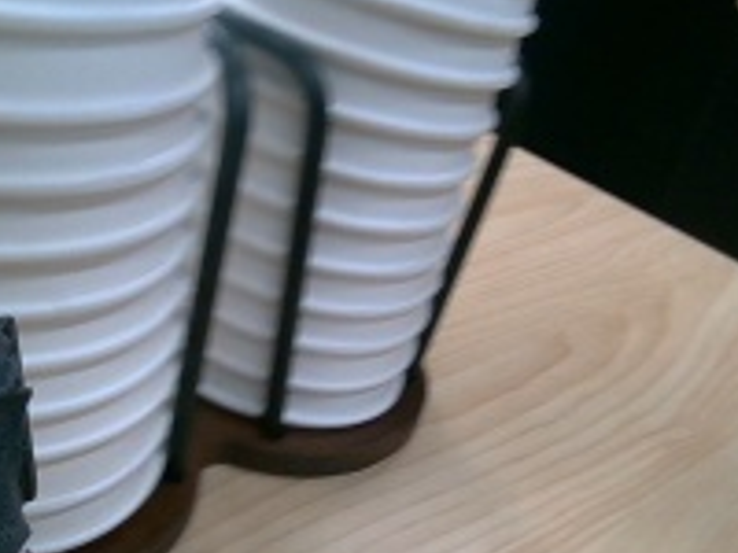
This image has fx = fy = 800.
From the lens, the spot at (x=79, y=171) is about 14.0 centimeters away.
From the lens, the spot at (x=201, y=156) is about 17.6 centimeters away.
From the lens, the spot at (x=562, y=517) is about 26.2 centimeters away.
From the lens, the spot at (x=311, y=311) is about 22.9 centimeters away.
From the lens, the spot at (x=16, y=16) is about 12.3 centimeters away.
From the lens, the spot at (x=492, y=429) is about 29.6 centimeters away.
